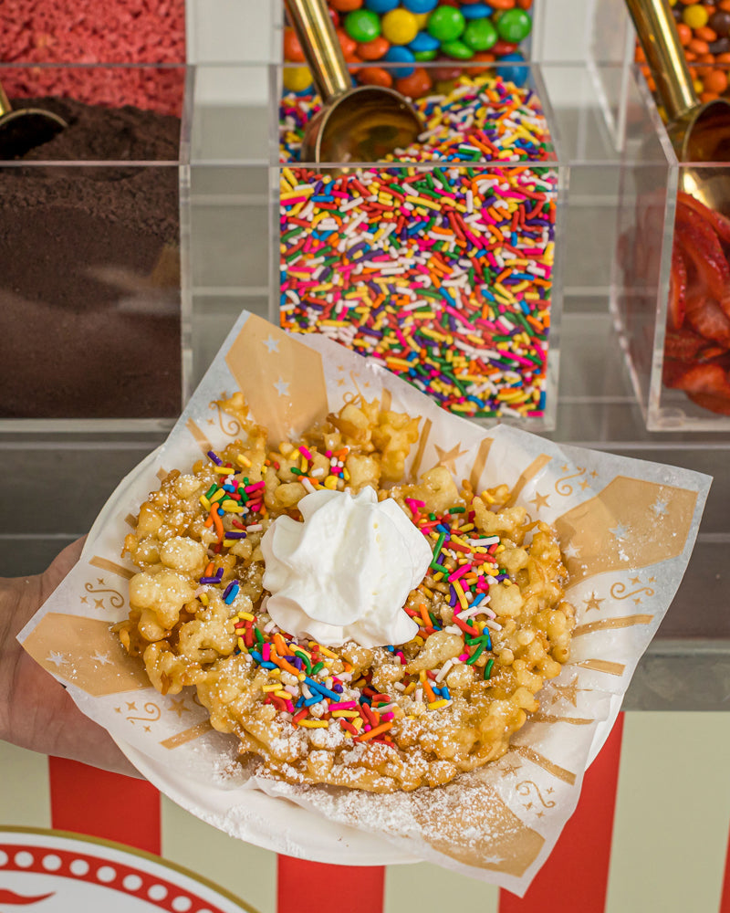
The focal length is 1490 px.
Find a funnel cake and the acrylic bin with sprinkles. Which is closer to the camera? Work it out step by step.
Funnel cake: at (347, 682), depth ≈ 59.1 cm
Acrylic bin with sprinkles: at (436, 246), depth ≈ 71.3 cm
Compare the depths: 59.1 < 71.3
Closer to the camera: funnel cake
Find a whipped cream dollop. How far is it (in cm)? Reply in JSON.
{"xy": [345, 569], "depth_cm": 60.0}
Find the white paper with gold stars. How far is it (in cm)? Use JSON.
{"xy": [480, 805], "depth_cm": 55.7}
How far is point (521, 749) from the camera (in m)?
0.575
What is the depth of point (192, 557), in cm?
60.0
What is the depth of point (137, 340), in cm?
72.4
